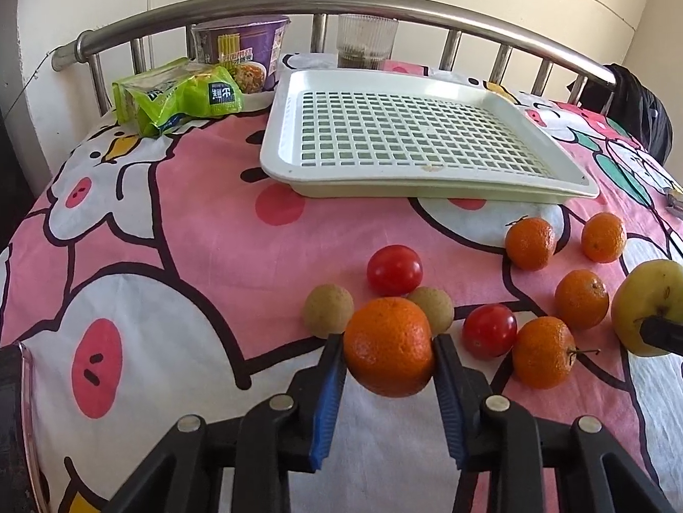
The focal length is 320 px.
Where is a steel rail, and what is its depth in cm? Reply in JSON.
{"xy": [341, 0], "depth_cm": 44.6}
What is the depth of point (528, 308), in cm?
19.5
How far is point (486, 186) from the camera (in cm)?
22.2
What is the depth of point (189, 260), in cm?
17.0
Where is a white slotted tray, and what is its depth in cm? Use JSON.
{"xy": [301, 175], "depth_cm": 18.6}
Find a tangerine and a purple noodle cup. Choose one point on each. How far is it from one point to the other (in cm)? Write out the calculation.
Tangerine: at (387, 345), depth ≈ 9.9 cm
Purple noodle cup: at (239, 46), depth ≈ 27.7 cm
Difference across the image ≈ 33.1 cm
Depth difference = 27.7 - 9.9 = 17.8 cm
Distance = √(difference across the image² + depth difference²) = √(33.1² + 17.8²) = 37.6 cm
